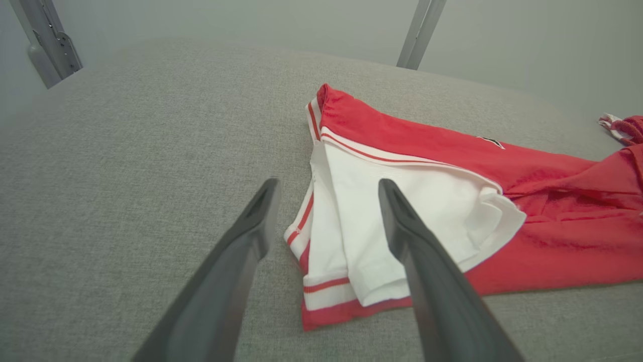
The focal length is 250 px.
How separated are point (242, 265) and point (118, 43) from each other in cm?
90.5

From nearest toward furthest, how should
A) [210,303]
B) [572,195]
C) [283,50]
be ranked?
[210,303], [572,195], [283,50]

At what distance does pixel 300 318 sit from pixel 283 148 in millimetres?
137

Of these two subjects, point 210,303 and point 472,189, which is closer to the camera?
point 210,303

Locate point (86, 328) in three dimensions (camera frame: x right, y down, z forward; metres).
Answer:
(-0.127, 0.084, 0.123)

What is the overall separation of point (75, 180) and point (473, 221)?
28.3 cm

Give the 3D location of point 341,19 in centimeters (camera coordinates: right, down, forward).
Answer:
(5.7, -42.1, 66.1)

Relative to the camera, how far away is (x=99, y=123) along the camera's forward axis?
0.214 meters

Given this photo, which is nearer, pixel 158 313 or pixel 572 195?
pixel 158 313

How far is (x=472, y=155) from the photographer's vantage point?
232 millimetres

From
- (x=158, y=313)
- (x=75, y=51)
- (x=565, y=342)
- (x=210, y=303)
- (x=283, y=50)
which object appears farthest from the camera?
(x=75, y=51)

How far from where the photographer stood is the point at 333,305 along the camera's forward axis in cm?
13.7

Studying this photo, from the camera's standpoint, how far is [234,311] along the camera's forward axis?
65mm

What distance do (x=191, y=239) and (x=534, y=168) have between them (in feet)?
0.974

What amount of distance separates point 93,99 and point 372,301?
0.318 m

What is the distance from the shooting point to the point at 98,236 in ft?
0.489

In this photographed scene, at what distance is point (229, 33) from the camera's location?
0.669 metres

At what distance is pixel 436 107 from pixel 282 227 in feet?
0.885

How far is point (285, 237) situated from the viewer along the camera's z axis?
0.159 metres

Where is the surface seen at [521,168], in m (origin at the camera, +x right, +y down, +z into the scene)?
(0.186, -0.005, 0.220)

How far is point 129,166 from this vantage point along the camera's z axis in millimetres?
185

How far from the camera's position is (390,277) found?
13.5cm
